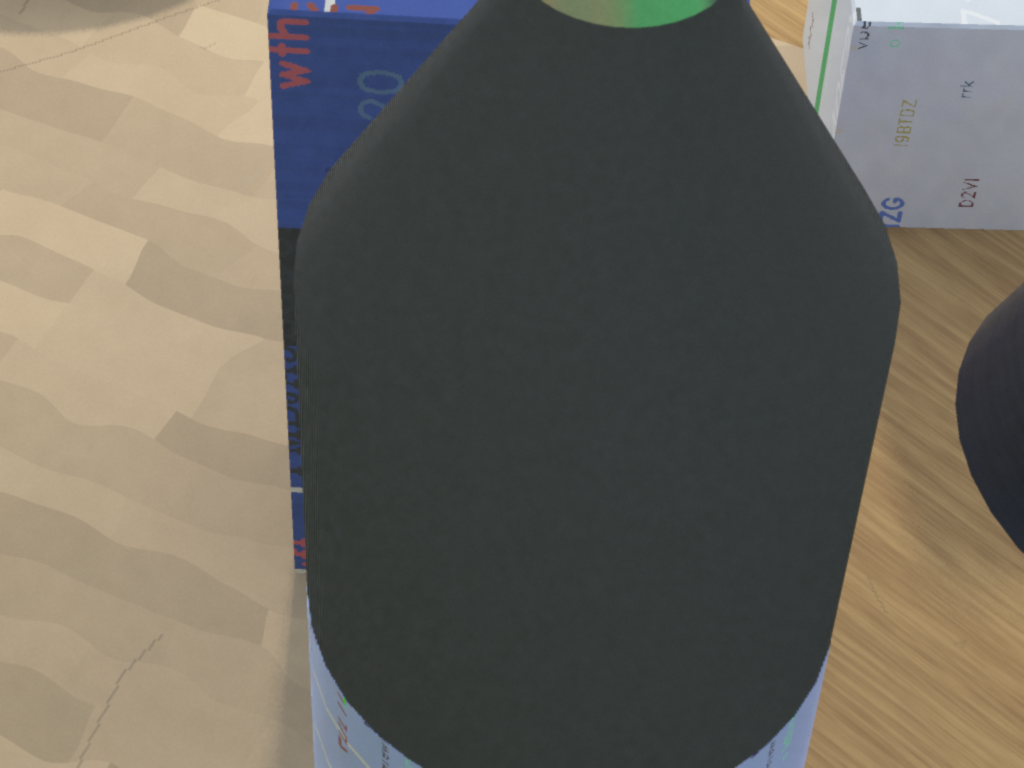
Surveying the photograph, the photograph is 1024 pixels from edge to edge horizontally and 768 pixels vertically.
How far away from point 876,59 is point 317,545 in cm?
29.7

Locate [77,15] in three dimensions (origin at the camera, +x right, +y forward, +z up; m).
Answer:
(-0.120, 0.766, 0.102)

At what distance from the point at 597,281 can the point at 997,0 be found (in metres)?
0.342

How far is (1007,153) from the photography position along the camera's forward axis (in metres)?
0.704

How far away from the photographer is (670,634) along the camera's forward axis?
0.399m

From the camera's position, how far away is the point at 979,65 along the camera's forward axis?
0.680 metres

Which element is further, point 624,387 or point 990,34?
point 990,34

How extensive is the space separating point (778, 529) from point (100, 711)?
0.273 m

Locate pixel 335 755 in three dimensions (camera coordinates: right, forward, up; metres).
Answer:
(-0.030, 0.466, -0.062)

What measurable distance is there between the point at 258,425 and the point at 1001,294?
0.194m

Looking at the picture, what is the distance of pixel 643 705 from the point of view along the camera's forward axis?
41.2 centimetres

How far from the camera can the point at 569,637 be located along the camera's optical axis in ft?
1.302

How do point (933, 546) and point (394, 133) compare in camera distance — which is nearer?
point (394, 133)

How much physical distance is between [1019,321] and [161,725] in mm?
241

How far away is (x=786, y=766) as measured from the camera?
0.460 metres

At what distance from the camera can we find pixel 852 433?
1.277 feet

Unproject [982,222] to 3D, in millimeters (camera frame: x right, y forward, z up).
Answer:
(123, 724, 42)

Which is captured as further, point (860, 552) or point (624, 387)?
point (860, 552)

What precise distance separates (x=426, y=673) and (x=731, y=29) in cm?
11.6

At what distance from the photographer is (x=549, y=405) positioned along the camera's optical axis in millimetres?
368

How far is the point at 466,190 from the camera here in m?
0.364
